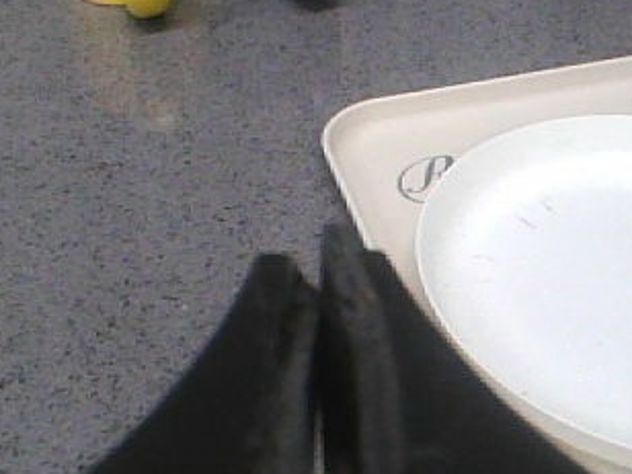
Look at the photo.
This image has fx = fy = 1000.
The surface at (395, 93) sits 50.8 centimeters from the camera.
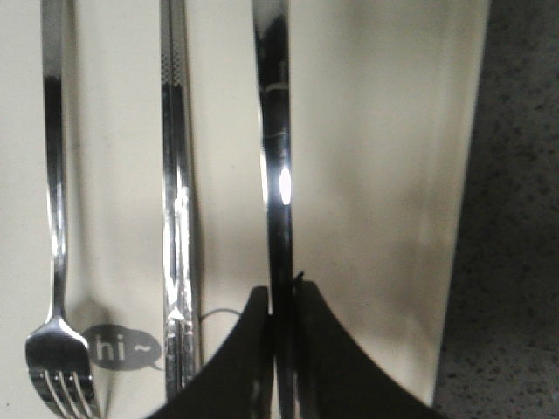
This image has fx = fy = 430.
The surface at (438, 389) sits 15.8 centimeters from the camera.
